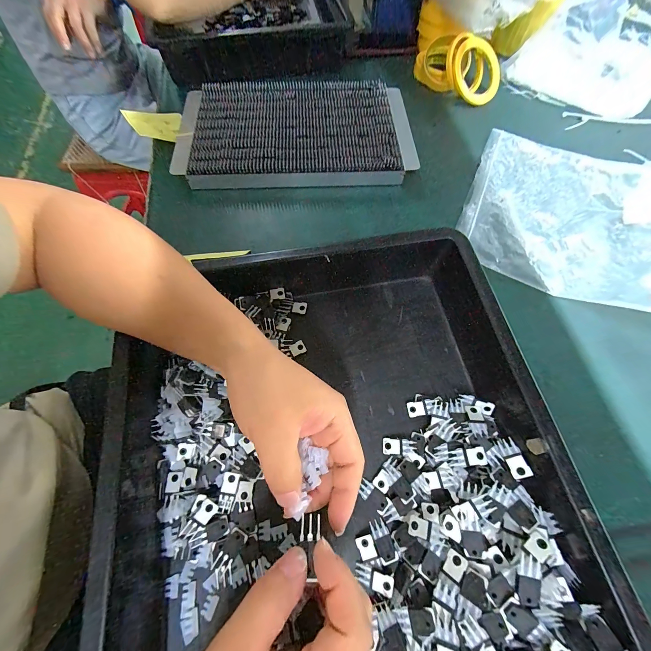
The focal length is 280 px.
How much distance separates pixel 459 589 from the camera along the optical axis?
8.67 inches

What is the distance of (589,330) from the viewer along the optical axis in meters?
0.370

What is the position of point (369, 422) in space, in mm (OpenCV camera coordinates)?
(47, 104, 308)

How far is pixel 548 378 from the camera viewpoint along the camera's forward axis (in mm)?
343

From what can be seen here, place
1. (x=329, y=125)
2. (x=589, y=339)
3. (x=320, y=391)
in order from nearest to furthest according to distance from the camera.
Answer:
1. (x=320, y=391)
2. (x=589, y=339)
3. (x=329, y=125)

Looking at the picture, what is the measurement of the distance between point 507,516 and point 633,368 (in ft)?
0.901

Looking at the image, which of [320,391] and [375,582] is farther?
[375,582]

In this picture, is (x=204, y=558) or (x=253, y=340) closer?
(x=253, y=340)

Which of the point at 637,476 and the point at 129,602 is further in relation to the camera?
the point at 637,476

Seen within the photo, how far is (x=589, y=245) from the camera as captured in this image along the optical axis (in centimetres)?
40.8

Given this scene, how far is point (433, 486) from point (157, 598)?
260mm

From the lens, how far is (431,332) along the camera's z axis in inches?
13.67

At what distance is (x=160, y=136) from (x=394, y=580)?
0.653m

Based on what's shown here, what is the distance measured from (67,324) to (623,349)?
1.439 metres

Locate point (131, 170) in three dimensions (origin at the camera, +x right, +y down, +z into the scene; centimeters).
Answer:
(-55.5, -44.3, 81.3)

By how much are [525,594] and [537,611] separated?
1.5cm

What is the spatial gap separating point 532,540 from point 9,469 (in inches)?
18.24

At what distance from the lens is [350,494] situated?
193 mm

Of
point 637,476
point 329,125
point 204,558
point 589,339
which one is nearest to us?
point 204,558

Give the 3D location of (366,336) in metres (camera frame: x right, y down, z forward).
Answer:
(0.050, 0.013, 0.348)

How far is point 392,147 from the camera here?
0.455 metres

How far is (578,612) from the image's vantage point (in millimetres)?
203

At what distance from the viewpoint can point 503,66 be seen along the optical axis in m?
0.599
